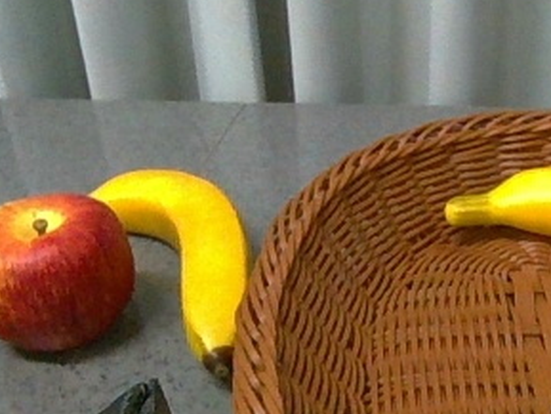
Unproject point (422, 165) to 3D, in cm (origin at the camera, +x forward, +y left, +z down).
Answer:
(40.1, -7.9, -2.2)

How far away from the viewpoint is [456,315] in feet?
1.141

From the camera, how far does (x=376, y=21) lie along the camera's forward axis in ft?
2.110

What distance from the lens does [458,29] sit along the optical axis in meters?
0.602

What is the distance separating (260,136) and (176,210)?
0.182 meters

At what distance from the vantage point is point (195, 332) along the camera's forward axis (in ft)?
1.106

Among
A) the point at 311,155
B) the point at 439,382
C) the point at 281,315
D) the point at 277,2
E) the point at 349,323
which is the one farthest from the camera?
the point at 277,2

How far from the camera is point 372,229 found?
379 millimetres

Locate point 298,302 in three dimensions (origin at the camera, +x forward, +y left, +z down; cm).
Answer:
(30.3, -1.0, 3.8)

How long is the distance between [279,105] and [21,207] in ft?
0.992

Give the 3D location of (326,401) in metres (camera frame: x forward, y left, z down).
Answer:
(0.284, -0.020, 0.073)

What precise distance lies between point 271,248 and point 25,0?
45.5 cm

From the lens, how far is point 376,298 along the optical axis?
14.10 inches

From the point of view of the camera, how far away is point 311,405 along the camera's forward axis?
0.272 meters

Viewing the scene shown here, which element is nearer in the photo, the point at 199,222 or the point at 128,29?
the point at 199,222

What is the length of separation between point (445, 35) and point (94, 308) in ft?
1.237

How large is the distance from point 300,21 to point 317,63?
38mm

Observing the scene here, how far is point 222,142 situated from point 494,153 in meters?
0.239

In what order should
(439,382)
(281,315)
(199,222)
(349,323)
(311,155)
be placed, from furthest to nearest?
(311,155) → (199,222) → (349,323) → (439,382) → (281,315)

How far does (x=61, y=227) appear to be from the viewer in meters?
0.360

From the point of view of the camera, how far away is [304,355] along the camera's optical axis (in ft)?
0.953
